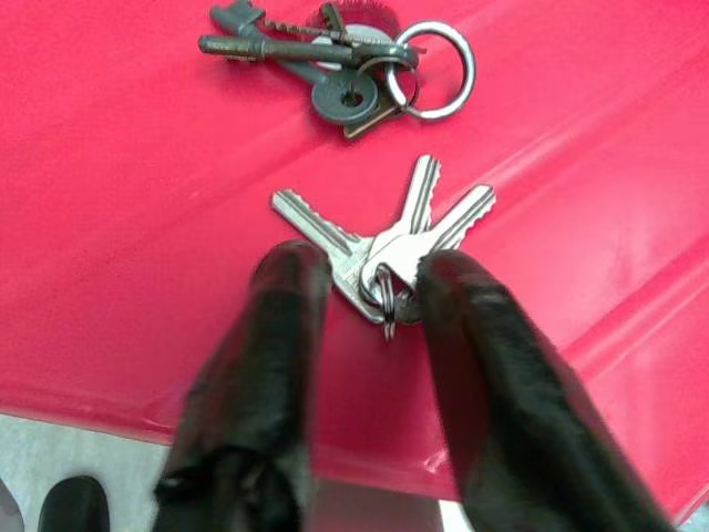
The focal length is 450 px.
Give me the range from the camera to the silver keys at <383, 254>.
around 112 millimeters

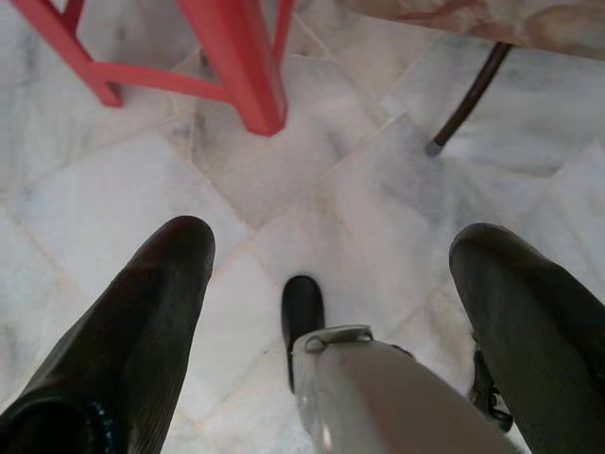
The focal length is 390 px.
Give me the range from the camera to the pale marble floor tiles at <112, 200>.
around 661 millimeters

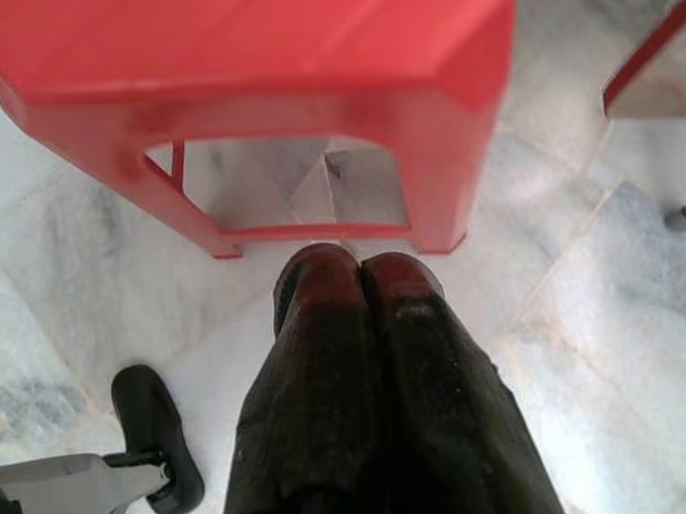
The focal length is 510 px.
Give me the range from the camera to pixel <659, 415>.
around 600 millimeters

